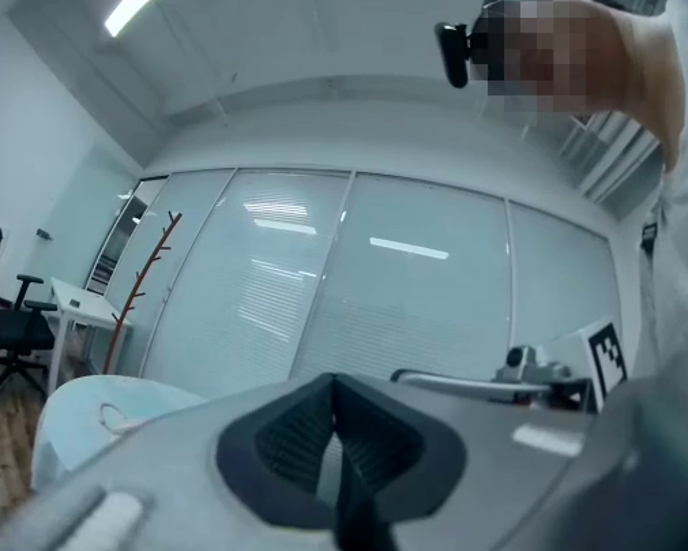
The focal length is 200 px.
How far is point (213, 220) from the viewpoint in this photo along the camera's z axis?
57.49 inches

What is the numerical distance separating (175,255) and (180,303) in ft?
1.523

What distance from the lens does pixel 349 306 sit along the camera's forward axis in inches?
43.98

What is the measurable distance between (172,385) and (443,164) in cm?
246.6

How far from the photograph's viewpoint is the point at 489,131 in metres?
1.479

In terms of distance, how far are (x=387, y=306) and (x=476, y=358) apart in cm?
55.0

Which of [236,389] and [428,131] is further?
[428,131]

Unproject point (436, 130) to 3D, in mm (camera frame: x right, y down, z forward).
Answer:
(839, -1265, 1522)

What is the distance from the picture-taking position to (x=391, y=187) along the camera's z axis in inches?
54.30

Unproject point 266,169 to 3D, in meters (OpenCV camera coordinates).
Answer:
(-0.669, -0.938, 1.602)

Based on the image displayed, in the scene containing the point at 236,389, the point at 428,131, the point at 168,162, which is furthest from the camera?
the point at 168,162

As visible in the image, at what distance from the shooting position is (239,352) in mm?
1055

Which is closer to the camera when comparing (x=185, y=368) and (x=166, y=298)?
(x=185, y=368)

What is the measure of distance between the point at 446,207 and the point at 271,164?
142.6 centimetres

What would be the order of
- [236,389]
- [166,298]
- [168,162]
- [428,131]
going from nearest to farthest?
[236,389] → [166,298] → [428,131] → [168,162]

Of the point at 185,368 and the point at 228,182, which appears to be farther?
the point at 228,182

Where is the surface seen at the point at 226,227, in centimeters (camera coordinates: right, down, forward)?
(-90.6, -38.1, 141.7)

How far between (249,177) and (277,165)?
0.278 meters

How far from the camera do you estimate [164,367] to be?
3.356 ft

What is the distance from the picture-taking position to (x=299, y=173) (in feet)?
5.046

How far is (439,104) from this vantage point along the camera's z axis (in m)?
1.675

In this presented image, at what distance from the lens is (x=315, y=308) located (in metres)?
1.125

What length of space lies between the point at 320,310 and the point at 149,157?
352.5 cm
